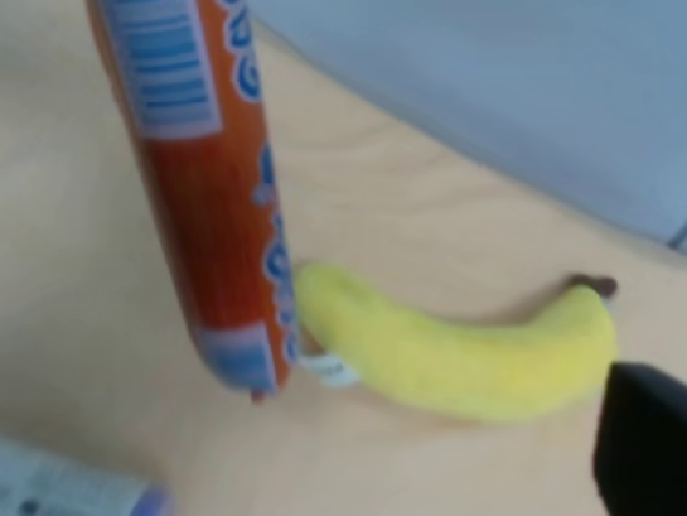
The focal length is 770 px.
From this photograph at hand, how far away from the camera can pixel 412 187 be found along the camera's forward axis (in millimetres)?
473

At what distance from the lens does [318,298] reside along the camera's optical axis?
38.4cm

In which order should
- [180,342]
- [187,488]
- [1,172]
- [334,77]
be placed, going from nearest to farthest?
[187,488]
[180,342]
[1,172]
[334,77]

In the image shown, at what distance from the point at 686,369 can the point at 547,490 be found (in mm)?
109

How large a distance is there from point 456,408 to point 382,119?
211 mm

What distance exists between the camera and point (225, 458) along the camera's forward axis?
0.373m

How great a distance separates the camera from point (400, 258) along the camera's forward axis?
0.444 meters

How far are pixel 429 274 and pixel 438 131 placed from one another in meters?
0.113

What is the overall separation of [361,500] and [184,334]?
0.124 metres

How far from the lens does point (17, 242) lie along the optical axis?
0.428 metres

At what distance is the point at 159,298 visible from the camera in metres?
0.417

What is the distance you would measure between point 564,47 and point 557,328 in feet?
0.489

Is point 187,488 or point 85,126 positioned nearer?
point 187,488

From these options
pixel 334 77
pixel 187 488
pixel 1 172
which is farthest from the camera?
pixel 334 77

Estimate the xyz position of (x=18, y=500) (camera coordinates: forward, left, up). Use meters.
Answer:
(0.301, 0.126, -0.094)

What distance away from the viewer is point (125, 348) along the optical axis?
0.400m

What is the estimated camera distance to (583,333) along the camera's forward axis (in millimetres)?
381

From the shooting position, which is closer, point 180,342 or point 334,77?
point 180,342

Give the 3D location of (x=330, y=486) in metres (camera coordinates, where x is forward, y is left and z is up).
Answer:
(0.370, 0.006, -0.109)

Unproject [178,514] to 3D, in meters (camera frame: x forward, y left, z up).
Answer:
(0.358, 0.076, -0.118)

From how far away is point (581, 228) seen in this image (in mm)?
469

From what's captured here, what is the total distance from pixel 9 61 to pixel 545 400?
389 mm
